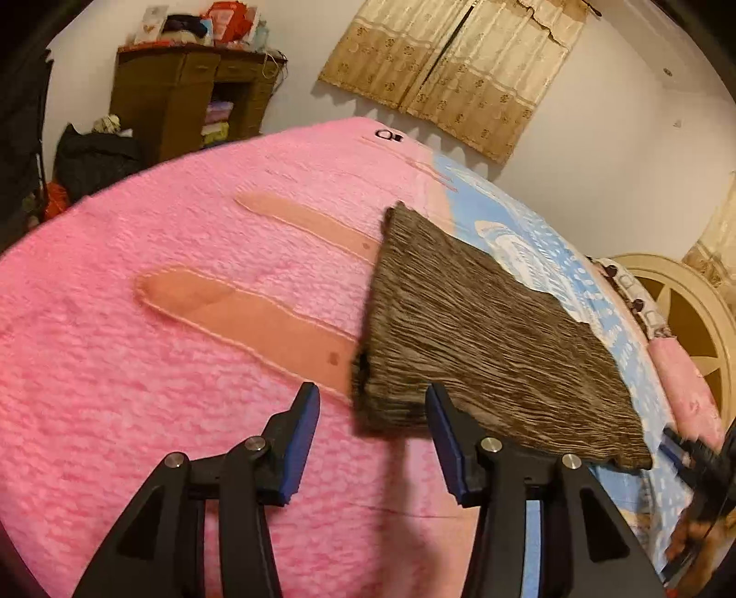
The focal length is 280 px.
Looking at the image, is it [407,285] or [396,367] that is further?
[407,285]

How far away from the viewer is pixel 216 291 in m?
0.14

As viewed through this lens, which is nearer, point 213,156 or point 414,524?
point 414,524

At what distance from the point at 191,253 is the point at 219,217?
0.05 metres

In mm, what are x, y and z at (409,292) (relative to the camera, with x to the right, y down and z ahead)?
(26, -16, 187)

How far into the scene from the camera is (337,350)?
15.3 cm

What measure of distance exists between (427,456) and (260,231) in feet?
0.59

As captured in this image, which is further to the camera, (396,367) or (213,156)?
(213,156)

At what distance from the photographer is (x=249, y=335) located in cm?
13.3

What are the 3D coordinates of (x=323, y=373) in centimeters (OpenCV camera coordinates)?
(-2.4, 2.9, 14.0)

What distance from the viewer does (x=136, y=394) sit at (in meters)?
0.09

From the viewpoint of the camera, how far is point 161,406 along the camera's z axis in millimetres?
89

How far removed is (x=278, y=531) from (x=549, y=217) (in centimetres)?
262.5

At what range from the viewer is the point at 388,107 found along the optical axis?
1.67 metres

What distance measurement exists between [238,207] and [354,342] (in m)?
0.14

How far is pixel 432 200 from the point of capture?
1.407 ft

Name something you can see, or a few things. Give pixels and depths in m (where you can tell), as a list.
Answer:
- bed (137, 368): 0.092 m
- light blue patterned bedsheet (543, 243)
- fluffy pink blanket (161, 368): 0.098 m
- brown ribbed knitted cloth (483, 331): 0.209 m

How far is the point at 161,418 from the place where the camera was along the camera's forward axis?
0.09 meters
